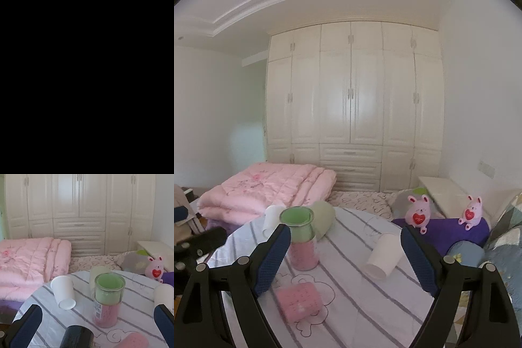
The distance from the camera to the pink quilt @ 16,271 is 0.868 m.
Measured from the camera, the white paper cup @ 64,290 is 0.367 m away.
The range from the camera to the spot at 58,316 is 0.348 m.
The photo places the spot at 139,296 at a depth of 0.413 m.
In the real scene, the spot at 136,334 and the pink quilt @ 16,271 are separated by 0.877 m, point to point.
